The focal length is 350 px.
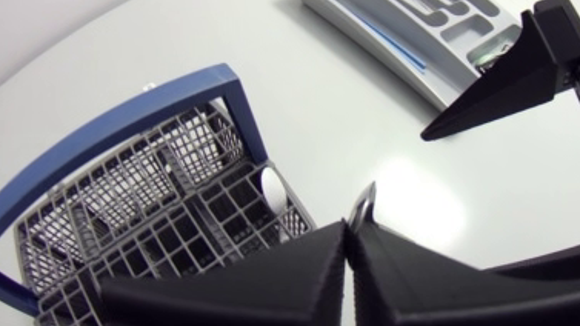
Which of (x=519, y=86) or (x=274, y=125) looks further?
(x=274, y=125)

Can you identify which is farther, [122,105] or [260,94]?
[260,94]

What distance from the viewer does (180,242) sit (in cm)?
21.9

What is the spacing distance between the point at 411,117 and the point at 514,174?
0.504 ft

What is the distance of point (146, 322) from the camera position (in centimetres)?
4.3

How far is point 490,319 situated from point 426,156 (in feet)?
1.247

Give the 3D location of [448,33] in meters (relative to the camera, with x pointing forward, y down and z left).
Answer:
(0.460, -0.197, -0.235)

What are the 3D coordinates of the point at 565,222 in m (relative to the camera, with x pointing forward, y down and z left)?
(0.330, 0.082, -0.336)

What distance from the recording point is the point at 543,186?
358 mm

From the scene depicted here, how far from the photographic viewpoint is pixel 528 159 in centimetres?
37.9

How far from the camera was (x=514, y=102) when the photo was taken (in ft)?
0.463

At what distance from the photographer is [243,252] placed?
22.2 centimetres

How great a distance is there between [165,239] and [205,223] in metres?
0.031

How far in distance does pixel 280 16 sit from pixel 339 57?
13.4cm

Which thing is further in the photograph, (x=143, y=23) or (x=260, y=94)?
(x=143, y=23)

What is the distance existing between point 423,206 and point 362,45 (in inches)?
9.97

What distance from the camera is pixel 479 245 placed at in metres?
0.329

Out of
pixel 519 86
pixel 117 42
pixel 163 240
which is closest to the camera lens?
pixel 519 86

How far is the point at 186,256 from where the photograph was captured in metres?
0.221

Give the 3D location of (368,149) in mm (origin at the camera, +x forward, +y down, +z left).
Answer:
(396, -15, -90)

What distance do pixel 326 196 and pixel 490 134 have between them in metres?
0.235

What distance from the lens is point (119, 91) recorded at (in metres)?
0.456

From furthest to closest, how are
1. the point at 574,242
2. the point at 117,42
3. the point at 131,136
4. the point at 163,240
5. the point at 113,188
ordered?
the point at 117,42 > the point at 574,242 > the point at 113,188 > the point at 163,240 > the point at 131,136
